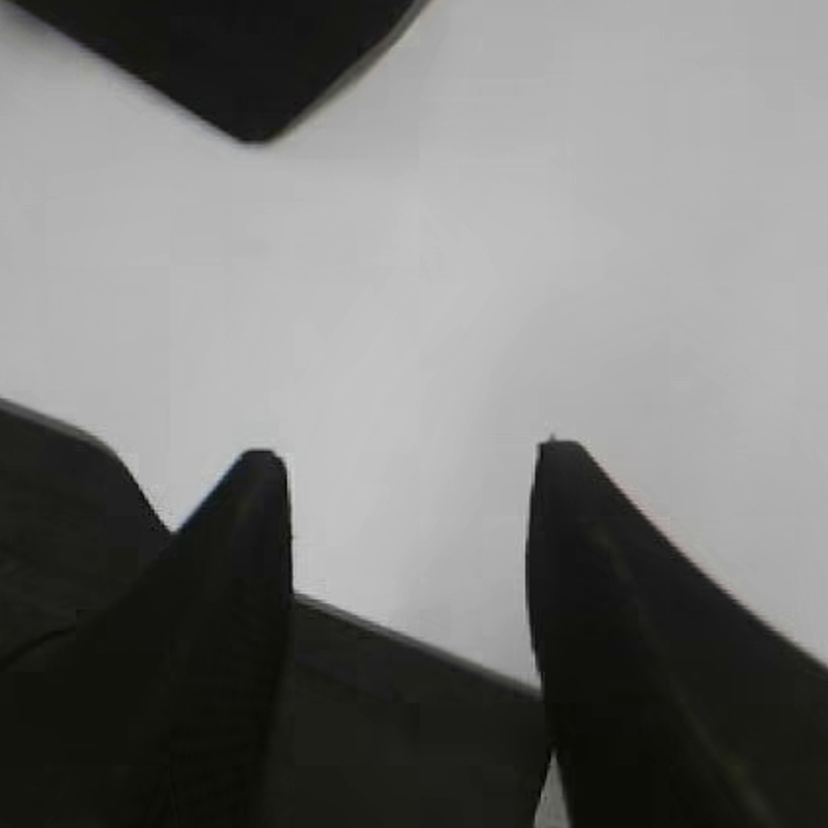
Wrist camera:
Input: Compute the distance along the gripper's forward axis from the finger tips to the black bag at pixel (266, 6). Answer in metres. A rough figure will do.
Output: Roughly 0.28 m
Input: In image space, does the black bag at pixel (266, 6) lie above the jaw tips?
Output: Yes
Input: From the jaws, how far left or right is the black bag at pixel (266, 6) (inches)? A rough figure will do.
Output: 2 in left
